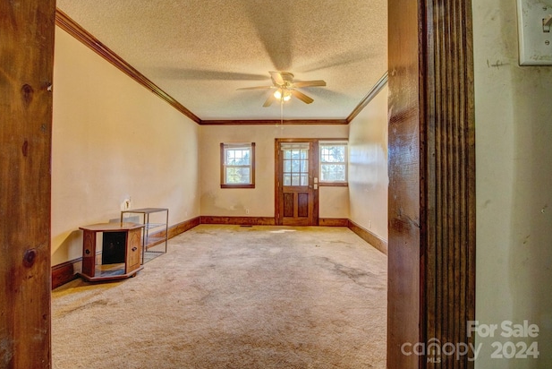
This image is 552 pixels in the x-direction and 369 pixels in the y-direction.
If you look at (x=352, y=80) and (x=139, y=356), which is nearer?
(x=139, y=356)

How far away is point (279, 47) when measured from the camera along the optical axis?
2.82m

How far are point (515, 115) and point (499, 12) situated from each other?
22 centimetres

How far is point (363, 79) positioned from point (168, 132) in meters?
3.53

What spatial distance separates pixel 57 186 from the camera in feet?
7.80

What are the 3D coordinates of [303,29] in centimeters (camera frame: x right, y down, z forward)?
(28, -156, 248)

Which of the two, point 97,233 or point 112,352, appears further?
point 97,233

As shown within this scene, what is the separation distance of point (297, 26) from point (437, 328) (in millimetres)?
2678

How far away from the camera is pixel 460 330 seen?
0.50m

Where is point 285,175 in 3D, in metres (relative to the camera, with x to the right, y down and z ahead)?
(0.24, -0.22, 6.28)

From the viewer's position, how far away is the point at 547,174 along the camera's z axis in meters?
0.51

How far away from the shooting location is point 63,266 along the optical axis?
2447mm

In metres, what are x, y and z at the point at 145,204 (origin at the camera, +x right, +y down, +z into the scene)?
(-2.05, 0.31, 3.86)

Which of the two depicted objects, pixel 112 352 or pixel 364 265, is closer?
pixel 112 352

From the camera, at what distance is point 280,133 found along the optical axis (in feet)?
20.6

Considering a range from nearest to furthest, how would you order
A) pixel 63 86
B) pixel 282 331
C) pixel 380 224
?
pixel 282 331 < pixel 63 86 < pixel 380 224

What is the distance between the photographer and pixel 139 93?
3.68 meters

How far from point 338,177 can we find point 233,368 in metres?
5.24

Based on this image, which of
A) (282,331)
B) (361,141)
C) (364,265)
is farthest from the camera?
(361,141)

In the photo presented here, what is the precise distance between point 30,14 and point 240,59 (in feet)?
9.26

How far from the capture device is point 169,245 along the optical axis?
163 inches

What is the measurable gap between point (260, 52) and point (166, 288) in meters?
2.77

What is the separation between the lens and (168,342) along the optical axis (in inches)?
61.9
